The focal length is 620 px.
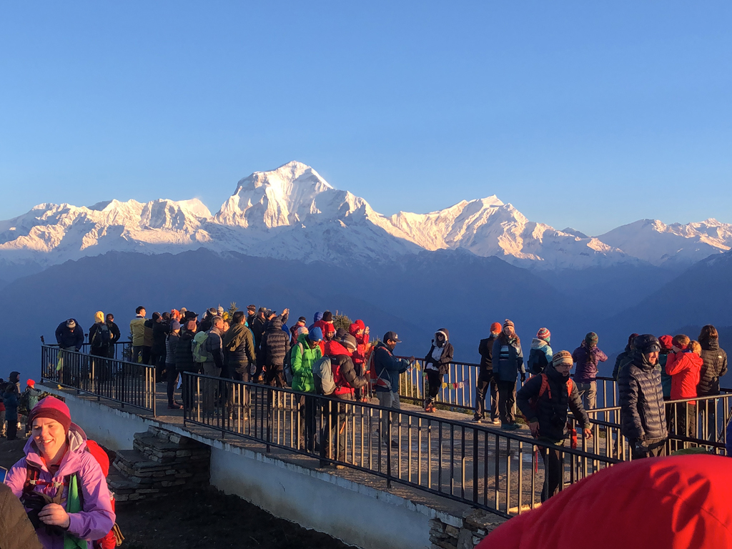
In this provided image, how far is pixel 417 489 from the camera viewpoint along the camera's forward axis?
23.7ft

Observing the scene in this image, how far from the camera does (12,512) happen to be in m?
2.93

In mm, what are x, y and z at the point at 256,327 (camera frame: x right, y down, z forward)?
(-2547, 1220, 14359)

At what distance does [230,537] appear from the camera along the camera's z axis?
8734 mm

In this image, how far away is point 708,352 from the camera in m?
9.20

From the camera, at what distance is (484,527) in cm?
608

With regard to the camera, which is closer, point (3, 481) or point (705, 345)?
point (3, 481)

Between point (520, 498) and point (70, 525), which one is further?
point (520, 498)

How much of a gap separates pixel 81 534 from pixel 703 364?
8.71 meters

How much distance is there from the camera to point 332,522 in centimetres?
816

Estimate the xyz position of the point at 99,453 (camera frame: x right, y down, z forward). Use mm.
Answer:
(-1669, 1122, 3877)

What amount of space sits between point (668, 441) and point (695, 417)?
199cm

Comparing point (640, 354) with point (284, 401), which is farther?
point (284, 401)

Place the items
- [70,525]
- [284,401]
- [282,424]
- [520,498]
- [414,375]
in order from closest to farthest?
[70,525]
[520,498]
[284,401]
[282,424]
[414,375]

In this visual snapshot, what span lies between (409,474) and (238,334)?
5307 millimetres

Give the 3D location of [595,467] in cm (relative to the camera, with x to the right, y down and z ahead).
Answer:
(219, 184, 592)

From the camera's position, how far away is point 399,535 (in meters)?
7.17

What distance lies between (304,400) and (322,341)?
3.55ft

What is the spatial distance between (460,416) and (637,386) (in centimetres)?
627

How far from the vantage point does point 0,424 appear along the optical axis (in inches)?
715

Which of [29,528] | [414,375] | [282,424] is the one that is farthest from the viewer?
[414,375]

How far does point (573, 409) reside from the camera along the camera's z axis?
662cm

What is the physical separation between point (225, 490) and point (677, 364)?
7.30 metres
